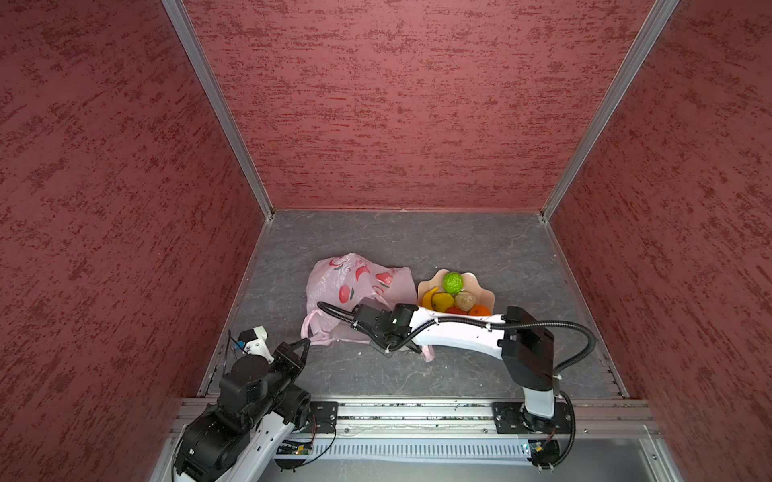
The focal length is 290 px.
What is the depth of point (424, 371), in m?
0.83
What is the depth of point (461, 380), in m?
0.82
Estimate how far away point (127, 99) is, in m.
0.61
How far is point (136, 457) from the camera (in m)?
0.64
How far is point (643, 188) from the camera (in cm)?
79.4
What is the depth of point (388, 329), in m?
0.58
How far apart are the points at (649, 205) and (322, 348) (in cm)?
99.6
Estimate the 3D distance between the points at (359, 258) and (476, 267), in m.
0.47
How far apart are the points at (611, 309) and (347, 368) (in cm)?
83.3
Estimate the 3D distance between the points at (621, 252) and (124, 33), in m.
1.35
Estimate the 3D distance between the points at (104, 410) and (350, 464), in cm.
51.9
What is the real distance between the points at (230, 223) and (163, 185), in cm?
30.5
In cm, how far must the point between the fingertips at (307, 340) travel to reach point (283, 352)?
11.0
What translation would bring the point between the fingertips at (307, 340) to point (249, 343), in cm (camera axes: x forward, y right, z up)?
-8.9, -9.2, 2.5
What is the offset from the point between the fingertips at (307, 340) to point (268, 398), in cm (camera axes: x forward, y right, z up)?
-15.7, -2.3, -5.0
